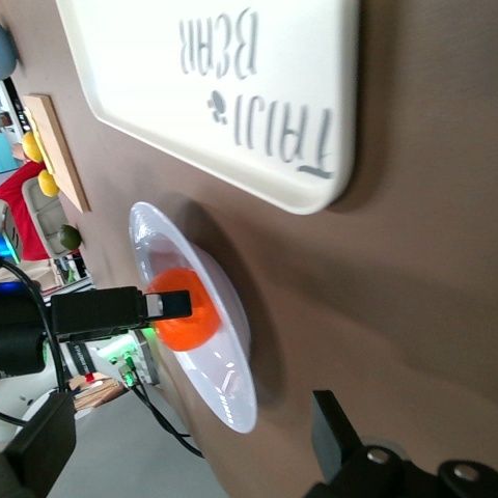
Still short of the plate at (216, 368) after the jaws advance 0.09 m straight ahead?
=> yes
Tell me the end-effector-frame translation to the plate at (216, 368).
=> 0.009 m to the right, 0.080 m down, 0.217 m forward
